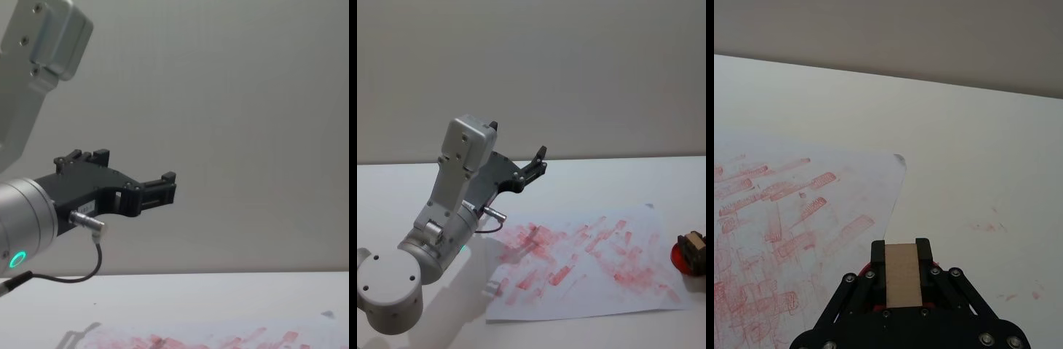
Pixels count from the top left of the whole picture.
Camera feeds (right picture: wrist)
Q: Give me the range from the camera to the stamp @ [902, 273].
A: Its depth is about 5.7 in.
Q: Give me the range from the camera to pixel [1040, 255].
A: Its depth is about 7.9 in.
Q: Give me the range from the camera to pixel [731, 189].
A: Its depth is about 9.8 in.
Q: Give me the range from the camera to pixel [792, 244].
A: Its depth is about 8.4 in.
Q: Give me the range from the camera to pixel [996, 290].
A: Its depth is about 7.4 in.
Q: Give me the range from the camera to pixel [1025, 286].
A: Its depth is about 7.4 in.
